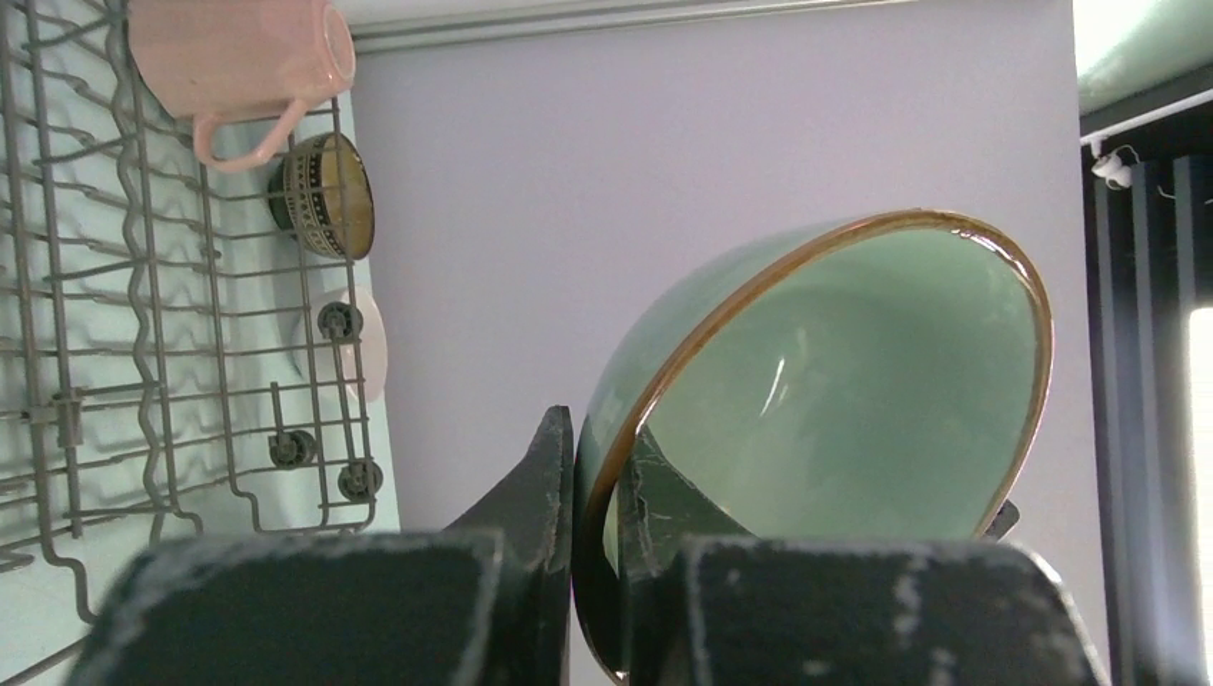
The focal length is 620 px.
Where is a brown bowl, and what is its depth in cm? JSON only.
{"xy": [325, 197], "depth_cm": 49.8}
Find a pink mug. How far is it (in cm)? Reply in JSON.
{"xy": [236, 57], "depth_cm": 37.9}
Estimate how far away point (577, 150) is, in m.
0.812
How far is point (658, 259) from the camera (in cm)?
82.1
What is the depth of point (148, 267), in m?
0.375
